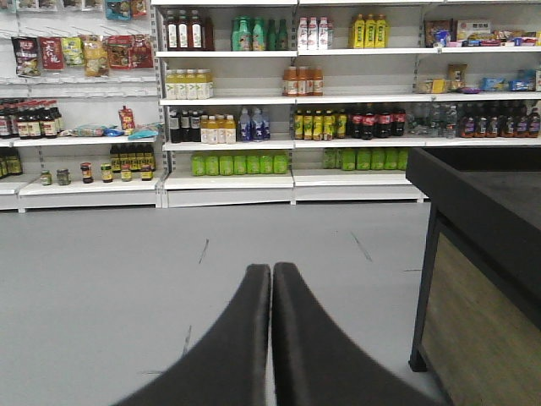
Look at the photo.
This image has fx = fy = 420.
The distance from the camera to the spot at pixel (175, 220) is 2.6 m.
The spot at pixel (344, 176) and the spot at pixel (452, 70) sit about 1.0 m from each other.
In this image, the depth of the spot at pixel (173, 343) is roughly 1.5 m.
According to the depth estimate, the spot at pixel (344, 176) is 2.9 m from the camera.
